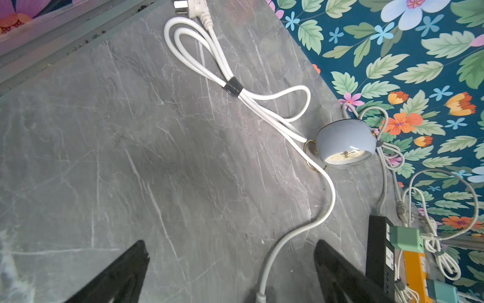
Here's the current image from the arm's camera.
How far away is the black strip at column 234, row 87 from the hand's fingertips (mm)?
209 millimeters, roughly.
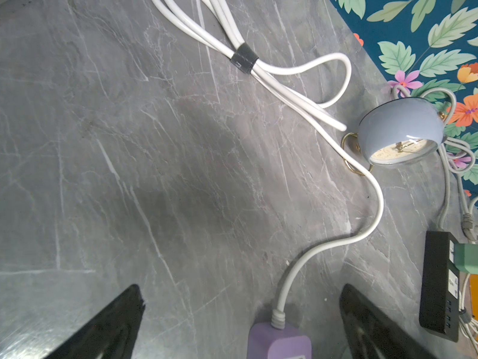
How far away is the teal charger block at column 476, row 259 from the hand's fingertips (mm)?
439 millimeters, roughly.
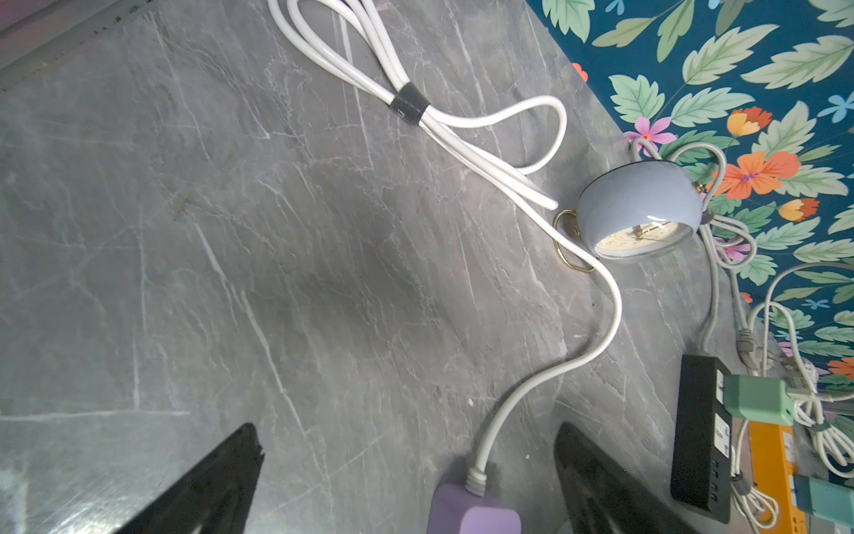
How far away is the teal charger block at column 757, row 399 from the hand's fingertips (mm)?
439 millimeters, roughly.
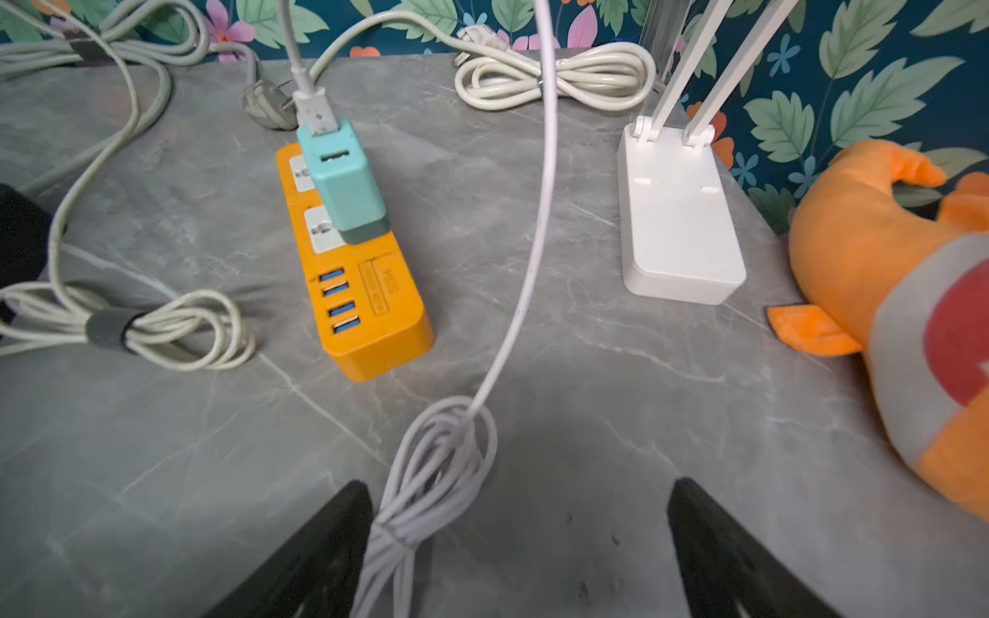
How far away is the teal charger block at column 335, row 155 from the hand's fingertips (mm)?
153 millimeters, roughly.
